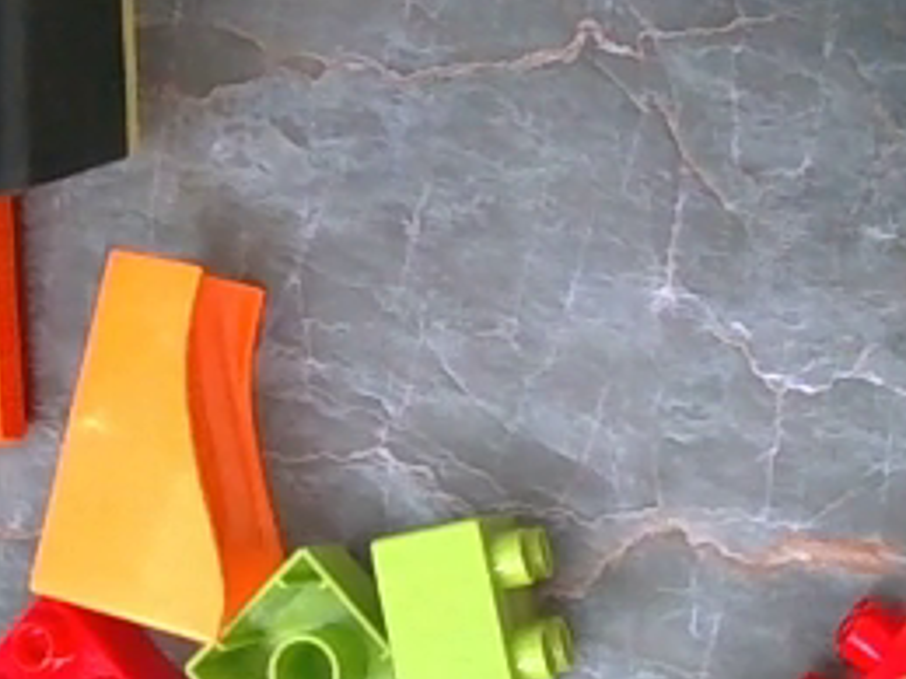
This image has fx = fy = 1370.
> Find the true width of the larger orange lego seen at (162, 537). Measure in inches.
1.4 in
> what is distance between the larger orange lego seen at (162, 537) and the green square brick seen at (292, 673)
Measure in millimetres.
33 mm
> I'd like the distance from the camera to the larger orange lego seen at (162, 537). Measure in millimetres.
239 mm
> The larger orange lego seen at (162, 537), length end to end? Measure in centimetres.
6.1 cm
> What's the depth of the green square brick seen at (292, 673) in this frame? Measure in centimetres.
24.0 cm
